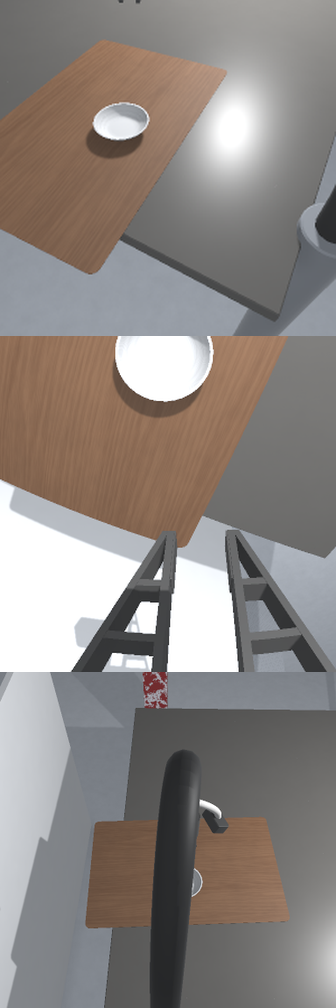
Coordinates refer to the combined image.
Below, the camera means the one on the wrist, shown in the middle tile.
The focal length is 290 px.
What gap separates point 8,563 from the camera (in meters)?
0.564

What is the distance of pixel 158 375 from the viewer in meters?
0.301

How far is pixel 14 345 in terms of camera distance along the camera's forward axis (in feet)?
0.984

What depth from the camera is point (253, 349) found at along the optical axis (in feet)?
0.894

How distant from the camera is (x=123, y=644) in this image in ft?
0.220

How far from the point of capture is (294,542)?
1.392ft

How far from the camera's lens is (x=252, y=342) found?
0.267 meters
